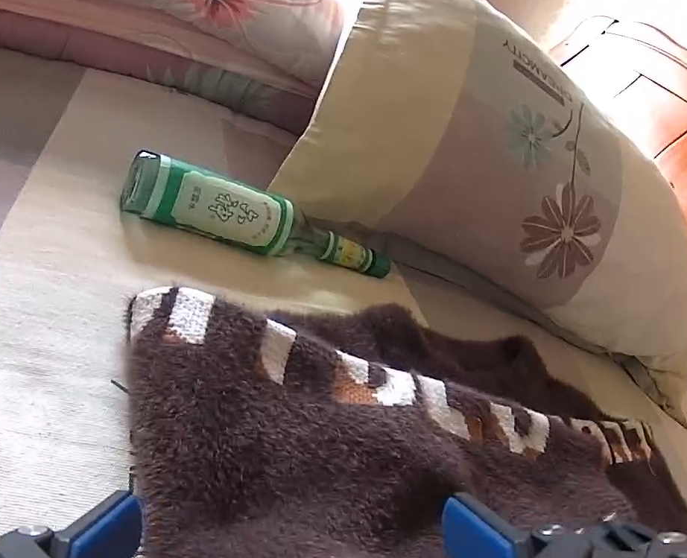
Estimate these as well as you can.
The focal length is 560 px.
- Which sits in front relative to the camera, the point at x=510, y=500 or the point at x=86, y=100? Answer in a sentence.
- The point at x=510, y=500 and the point at x=86, y=100 differ in depth, and the closer of them is the point at x=510, y=500.
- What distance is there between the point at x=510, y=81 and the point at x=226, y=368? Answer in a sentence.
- The Euclidean distance from the point at x=510, y=81 to the point at x=226, y=368 measures 44.2 centimetres.
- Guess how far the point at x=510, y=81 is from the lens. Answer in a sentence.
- Relative to the camera, the point at x=510, y=81 sits at a depth of 54.8 centimetres.
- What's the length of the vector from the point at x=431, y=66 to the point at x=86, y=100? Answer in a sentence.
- Going straight from the point at x=431, y=66 to the point at x=86, y=100 covers 35.8 centimetres.
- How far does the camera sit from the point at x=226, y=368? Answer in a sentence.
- The estimated depth of the point at x=226, y=368 from the camera is 28.5 centimetres.
